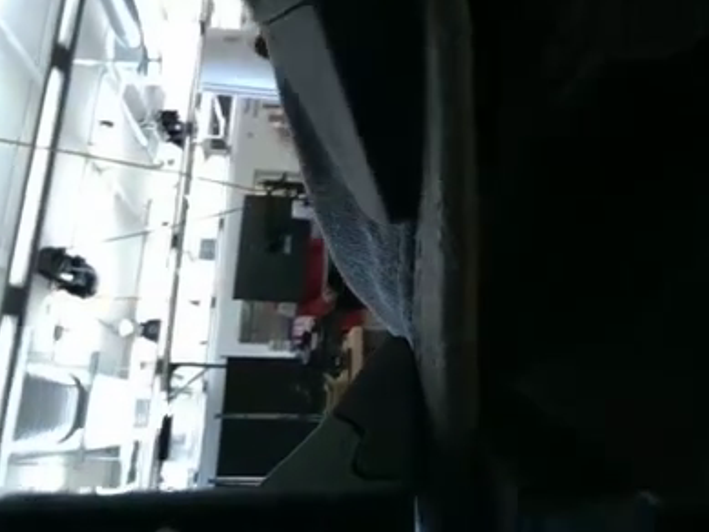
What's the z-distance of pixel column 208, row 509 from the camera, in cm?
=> Somewhere near 3.6 cm.
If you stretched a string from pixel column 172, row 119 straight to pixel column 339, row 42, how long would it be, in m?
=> Close to 4.468 m.
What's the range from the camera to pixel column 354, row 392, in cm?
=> 8.2 cm, roughly.
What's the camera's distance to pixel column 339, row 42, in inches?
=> Somewhere near 3.0 in.
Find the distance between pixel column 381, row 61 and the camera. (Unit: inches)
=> About 3.1 in from the camera.
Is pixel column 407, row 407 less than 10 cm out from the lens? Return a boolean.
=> True
